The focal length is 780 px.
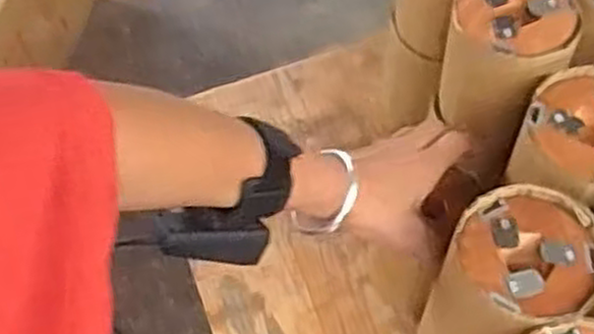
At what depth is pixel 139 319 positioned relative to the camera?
1.137 meters

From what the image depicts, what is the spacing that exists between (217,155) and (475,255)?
0.563ft

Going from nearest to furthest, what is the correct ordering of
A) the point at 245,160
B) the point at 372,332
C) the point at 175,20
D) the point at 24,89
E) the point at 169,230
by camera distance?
the point at 24,89, the point at 245,160, the point at 169,230, the point at 372,332, the point at 175,20

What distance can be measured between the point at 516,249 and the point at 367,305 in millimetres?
223

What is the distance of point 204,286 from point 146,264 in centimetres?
46.8

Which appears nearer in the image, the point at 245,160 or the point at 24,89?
the point at 24,89

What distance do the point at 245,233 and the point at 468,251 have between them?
0.134 metres

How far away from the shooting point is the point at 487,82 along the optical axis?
1.829 ft

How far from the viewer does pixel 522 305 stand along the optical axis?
17.85 inches

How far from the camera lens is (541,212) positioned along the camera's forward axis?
18.80 inches

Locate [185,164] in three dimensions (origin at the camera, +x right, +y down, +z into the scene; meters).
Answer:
(-0.055, -0.001, 0.383)

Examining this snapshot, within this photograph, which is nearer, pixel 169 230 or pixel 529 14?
pixel 169 230

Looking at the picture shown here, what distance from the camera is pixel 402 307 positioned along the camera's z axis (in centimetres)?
66.8

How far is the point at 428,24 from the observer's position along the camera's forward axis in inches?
25.03

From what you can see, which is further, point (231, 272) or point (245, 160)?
point (231, 272)

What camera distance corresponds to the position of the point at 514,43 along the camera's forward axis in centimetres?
53.3

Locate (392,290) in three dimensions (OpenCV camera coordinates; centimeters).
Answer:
(8.2, 10.7, 67.8)

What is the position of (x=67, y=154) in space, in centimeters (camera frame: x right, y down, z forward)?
(-9.2, -0.5, 30.7)

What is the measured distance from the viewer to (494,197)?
1.575 feet

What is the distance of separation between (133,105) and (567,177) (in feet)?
0.892

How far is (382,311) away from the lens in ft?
2.194

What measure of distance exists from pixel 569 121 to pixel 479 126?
94 mm

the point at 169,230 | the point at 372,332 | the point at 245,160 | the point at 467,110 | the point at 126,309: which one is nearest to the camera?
the point at 245,160
